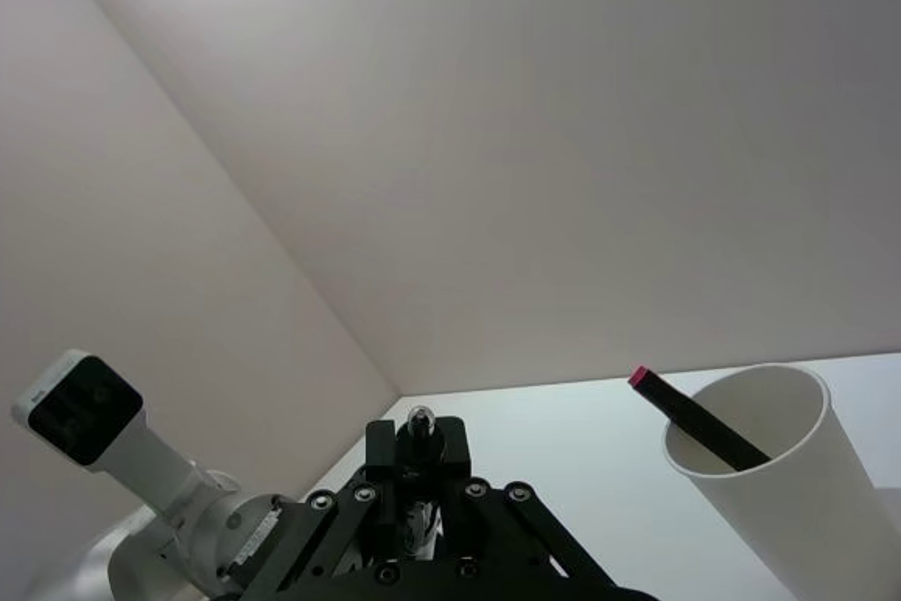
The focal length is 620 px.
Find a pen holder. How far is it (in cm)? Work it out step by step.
Pixel: (805, 509)
Endpoints: (748, 544), (852, 445)
Apparent size = sqrt((852 - 748)**2 + (544 - 445)**2) = 144 px
True size ~ 7.3 cm
Distance = focal length * true size / apparent size = 620 * 7.3 / 144 = 31.4 cm
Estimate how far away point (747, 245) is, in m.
0.483
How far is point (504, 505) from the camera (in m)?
0.144
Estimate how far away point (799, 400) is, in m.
0.331
